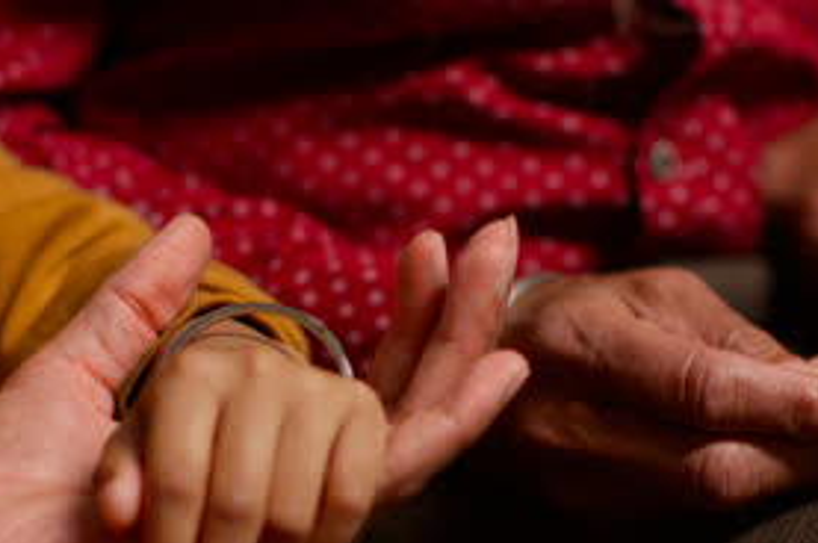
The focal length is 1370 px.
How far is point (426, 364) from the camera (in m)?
0.348
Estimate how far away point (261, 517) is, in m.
0.296
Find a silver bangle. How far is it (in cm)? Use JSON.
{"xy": [264, 308], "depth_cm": 38.0}
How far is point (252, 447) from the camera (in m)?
0.295
